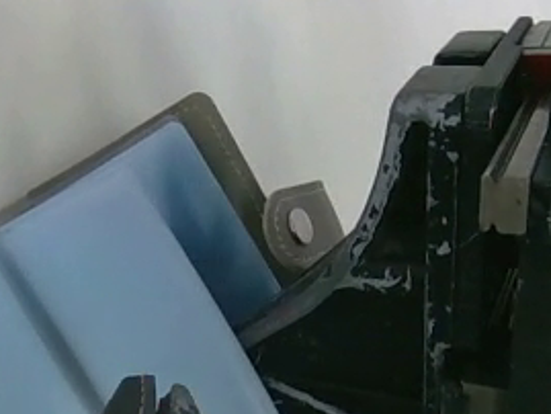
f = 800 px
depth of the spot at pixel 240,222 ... 21.1 cm.
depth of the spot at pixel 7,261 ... 18.2 cm.
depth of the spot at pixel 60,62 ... 24.2 cm.
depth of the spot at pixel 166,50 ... 26.5 cm.
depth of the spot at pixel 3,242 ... 18.3 cm.
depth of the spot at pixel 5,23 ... 23.3 cm.
